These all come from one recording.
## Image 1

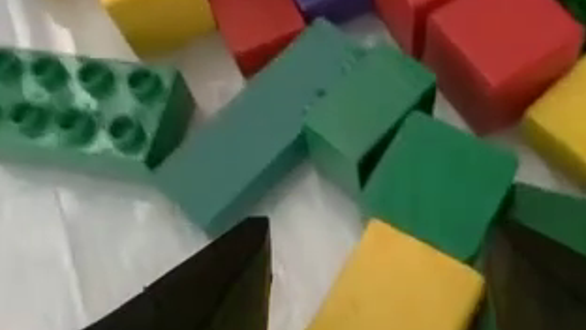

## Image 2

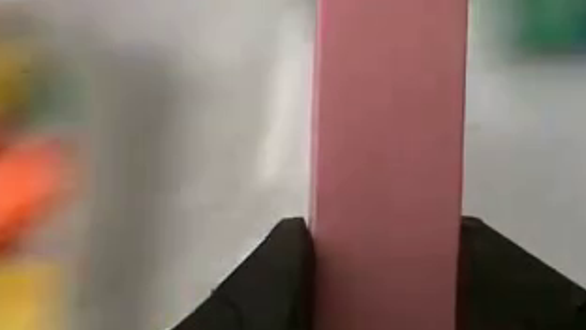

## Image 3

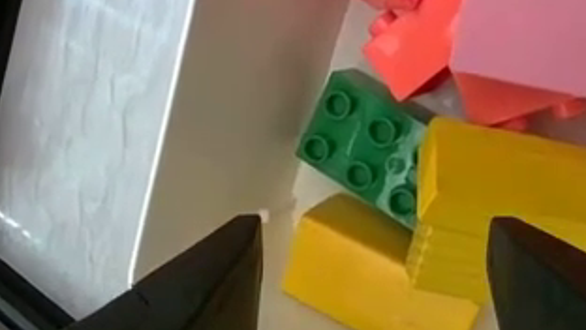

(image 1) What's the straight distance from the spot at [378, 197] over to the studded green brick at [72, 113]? ~0.093 m
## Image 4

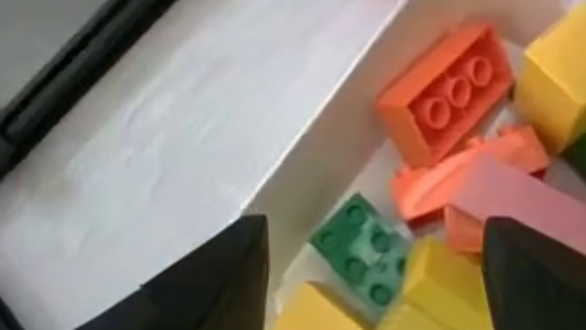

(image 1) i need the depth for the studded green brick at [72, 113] ~0.178 m
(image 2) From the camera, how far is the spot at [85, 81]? ~0.279 m
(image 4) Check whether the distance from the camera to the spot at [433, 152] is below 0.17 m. no
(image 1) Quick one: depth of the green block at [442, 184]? ~0.144 m
